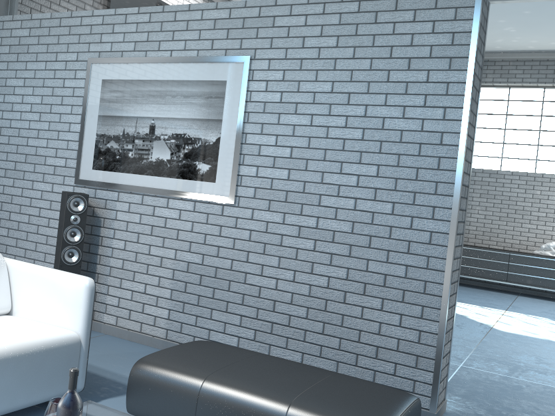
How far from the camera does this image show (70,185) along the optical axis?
4698 millimetres

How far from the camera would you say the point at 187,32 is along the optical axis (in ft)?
13.9

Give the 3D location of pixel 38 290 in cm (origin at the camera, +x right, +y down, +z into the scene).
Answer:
(-131, 45, 322)

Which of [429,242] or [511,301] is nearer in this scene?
[429,242]

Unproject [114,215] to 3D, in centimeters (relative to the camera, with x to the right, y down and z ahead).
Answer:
(-124, 6, 448)

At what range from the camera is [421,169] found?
345 cm

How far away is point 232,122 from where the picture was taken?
4016 millimetres

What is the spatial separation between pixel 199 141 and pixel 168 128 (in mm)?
296

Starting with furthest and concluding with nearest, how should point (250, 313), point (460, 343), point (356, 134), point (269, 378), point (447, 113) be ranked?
point (460, 343)
point (250, 313)
point (356, 134)
point (447, 113)
point (269, 378)

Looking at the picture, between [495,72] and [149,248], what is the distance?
7986 millimetres

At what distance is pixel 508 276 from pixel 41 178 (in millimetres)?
7479

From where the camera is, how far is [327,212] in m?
3.70

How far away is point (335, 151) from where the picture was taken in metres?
3.69

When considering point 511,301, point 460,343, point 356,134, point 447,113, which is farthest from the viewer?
point 511,301

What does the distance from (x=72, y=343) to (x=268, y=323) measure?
1.32m

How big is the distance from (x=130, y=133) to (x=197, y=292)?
1305 mm

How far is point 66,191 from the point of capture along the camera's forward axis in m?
4.72

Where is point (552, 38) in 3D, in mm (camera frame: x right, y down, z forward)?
(4174, -2574, 9001)

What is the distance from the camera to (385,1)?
357 centimetres

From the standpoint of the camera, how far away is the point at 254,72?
396cm

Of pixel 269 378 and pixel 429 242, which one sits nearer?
pixel 269 378

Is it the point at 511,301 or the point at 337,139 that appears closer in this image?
the point at 337,139

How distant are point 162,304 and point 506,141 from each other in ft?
26.0
